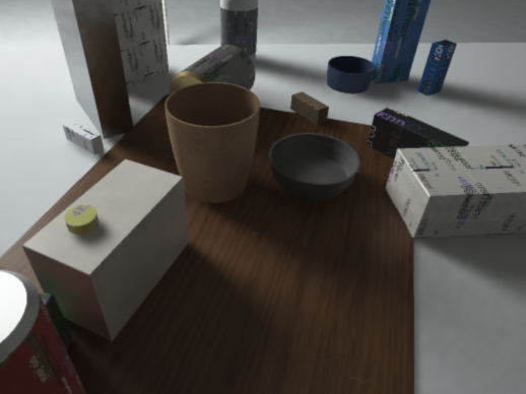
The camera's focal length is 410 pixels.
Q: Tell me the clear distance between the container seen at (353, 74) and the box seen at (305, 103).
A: about 3.0 in
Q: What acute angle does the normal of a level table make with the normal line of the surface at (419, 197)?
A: about 90°
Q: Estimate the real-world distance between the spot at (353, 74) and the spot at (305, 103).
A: about 4.2 in
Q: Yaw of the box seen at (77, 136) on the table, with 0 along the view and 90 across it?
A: about 58°
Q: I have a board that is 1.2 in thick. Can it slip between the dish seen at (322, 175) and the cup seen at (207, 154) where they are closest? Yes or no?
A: no
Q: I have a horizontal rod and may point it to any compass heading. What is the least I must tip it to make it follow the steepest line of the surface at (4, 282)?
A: about 0°
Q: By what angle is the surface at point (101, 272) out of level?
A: about 89°
